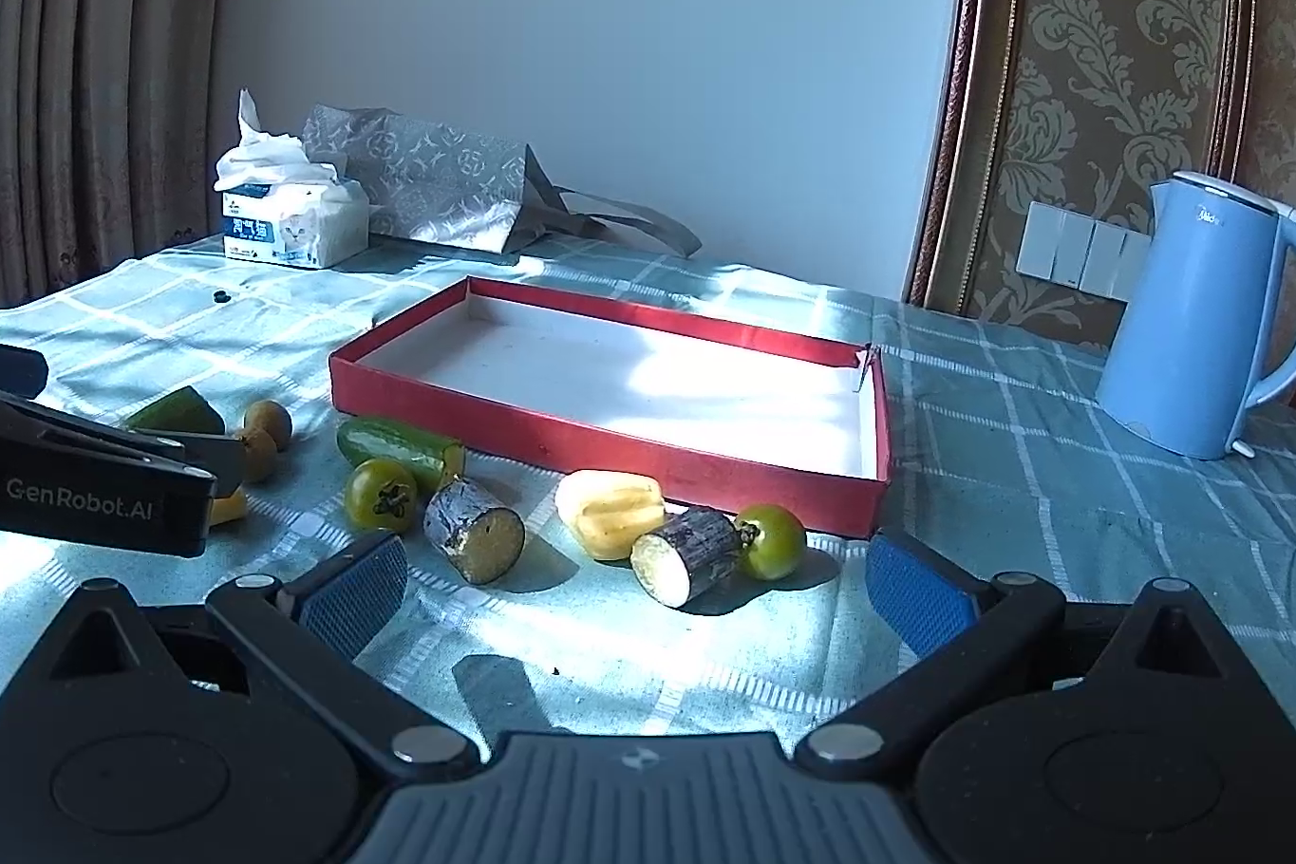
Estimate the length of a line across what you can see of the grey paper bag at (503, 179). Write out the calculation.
True span ≈ 11.4 cm
Edge pixels: (486, 251), (513, 140)
Span in the image = √((513 - 486)² + (251 - 140)²) = 114 px
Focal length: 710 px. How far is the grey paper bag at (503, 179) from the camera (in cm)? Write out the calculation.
Depth = focal length · true span / span in the image = 710 · 11.4 / 114 = 71.0 cm
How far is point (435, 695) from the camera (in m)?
0.221
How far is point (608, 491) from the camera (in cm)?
31.5
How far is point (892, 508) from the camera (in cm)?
36.6
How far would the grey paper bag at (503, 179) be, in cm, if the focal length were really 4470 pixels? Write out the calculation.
Depth = focal length · true span / span in the image = 4470 · 11.4 / 114 = 447.0 cm
